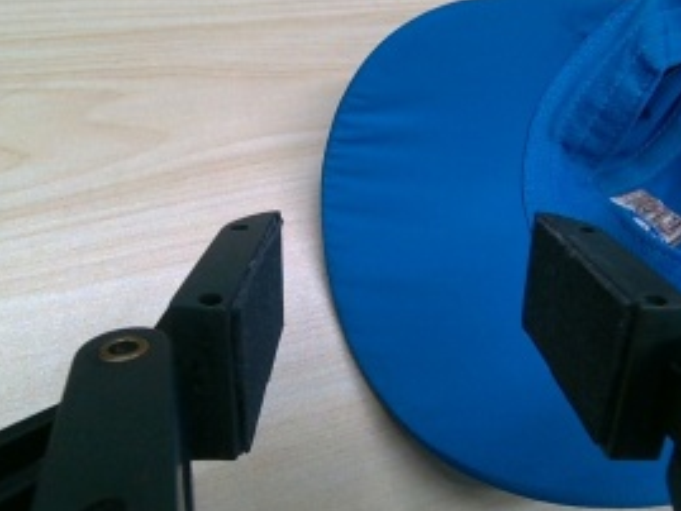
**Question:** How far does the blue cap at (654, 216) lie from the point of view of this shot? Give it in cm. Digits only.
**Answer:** 19

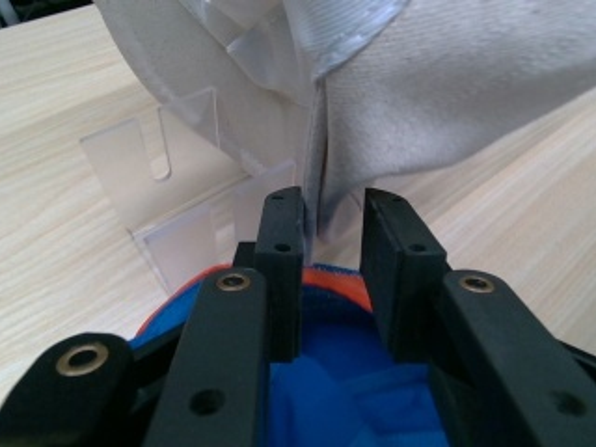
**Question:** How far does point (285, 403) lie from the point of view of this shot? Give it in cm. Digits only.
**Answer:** 14

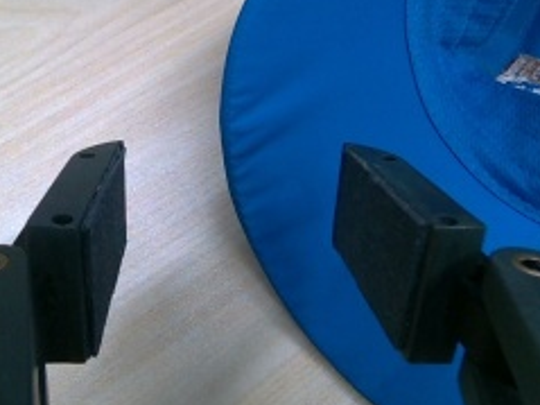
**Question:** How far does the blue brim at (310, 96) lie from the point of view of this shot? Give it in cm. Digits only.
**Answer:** 13

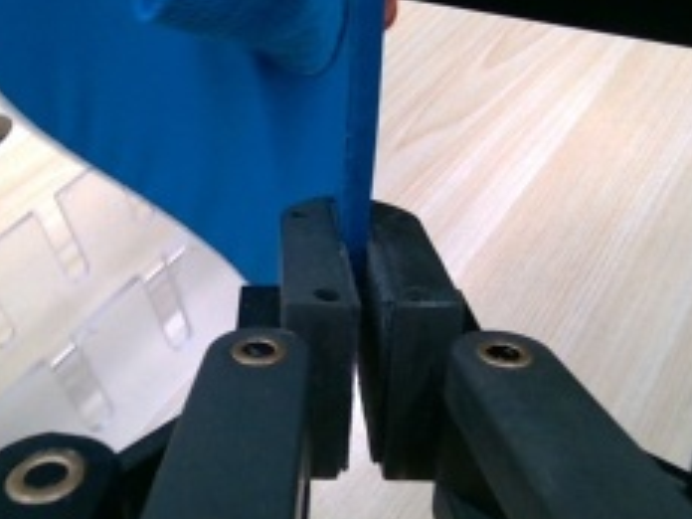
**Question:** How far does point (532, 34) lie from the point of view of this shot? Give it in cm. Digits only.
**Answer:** 40

